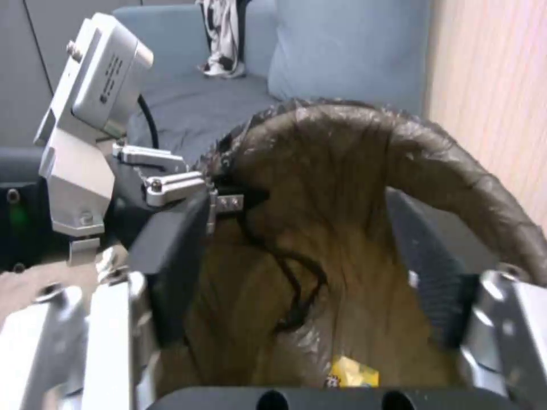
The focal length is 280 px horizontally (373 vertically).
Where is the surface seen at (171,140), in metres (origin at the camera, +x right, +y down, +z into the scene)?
(-0.280, -0.136, 0.765)

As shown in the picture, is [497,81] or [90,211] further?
[497,81]

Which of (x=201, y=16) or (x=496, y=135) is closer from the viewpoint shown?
(x=496, y=135)

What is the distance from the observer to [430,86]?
2.531ft

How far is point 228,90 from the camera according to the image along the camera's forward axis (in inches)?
47.73

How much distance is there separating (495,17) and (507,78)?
0.104 m

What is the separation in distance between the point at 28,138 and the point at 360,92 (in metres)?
1.802

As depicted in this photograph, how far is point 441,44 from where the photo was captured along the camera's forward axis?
28.46 inches

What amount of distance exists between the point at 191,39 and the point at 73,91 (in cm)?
167.1

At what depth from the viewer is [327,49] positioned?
84.8cm

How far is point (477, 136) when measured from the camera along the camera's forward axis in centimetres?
70.5

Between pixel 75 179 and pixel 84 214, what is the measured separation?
0.061 ft

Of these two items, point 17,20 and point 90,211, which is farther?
point 17,20

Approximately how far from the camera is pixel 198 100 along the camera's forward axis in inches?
43.49

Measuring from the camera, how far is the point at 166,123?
35.23 inches

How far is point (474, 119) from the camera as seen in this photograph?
2.299 feet

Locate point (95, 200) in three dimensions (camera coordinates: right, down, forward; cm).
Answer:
(-11.9, -0.3, 18.6)

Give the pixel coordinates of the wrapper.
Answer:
(353,373)
